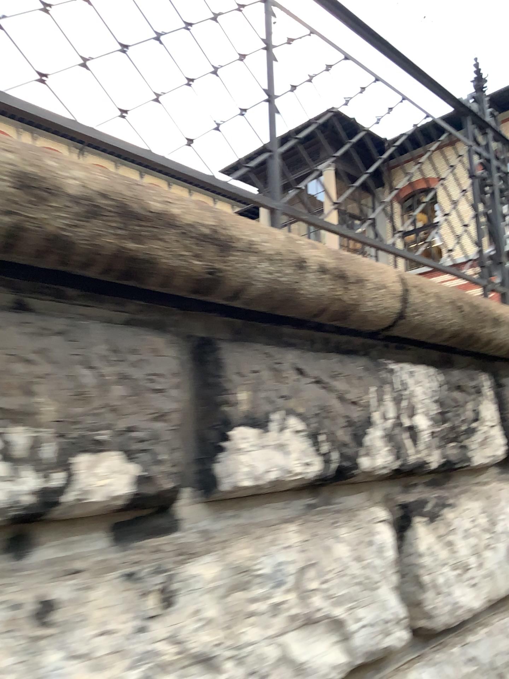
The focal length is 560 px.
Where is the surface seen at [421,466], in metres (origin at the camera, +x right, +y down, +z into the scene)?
(0.54, 0.43, 1.81)

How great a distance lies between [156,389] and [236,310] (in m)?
0.36

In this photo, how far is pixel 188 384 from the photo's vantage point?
1170mm

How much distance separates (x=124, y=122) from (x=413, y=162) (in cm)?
138

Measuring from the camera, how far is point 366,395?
1.58m

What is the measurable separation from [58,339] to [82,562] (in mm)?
380

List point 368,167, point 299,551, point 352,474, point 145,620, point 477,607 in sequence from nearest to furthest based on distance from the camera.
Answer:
1. point 145,620
2. point 299,551
3. point 352,474
4. point 477,607
5. point 368,167

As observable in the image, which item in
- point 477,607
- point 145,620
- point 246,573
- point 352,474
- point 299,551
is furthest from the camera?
point 477,607

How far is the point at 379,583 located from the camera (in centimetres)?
145

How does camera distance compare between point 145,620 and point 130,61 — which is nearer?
point 145,620

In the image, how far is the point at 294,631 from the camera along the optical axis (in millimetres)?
1210

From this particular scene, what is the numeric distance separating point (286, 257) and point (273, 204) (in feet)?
1.29

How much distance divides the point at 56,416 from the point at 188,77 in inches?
37.2

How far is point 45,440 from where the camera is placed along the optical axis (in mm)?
906

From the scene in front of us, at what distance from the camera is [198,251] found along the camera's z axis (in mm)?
1067

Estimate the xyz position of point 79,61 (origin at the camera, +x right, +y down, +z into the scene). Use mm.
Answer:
(-368, -573, 1194)

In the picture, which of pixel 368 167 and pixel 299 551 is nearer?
pixel 299 551

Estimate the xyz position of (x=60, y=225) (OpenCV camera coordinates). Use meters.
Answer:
(-0.30, -0.17, 0.89)

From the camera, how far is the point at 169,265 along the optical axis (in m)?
1.04

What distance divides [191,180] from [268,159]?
1.11ft

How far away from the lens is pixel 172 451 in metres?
1.11

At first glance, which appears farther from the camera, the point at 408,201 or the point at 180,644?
the point at 408,201

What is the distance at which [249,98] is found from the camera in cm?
160
